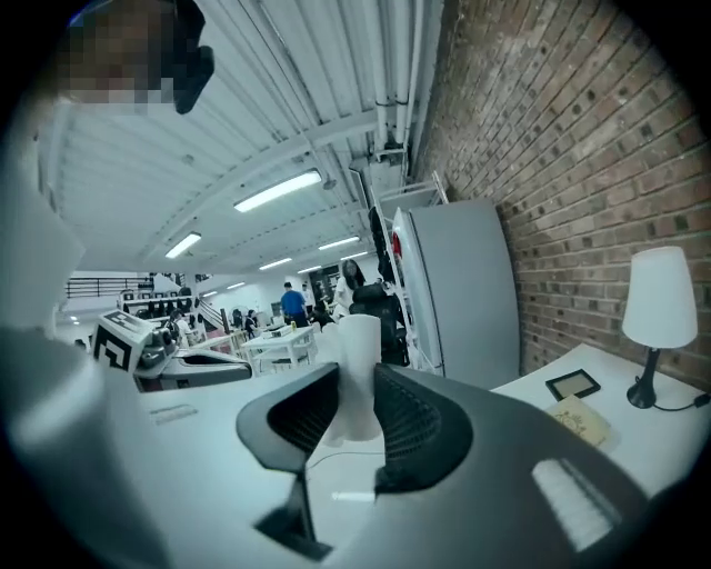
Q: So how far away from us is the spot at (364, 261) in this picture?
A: Around 446cm.
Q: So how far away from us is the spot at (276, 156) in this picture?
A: Around 144cm.
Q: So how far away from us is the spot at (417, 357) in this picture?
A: Around 131cm.
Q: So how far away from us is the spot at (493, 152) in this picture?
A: Around 61cm.
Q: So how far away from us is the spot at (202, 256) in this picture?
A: Around 343cm.
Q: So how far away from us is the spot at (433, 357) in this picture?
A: Around 78cm.
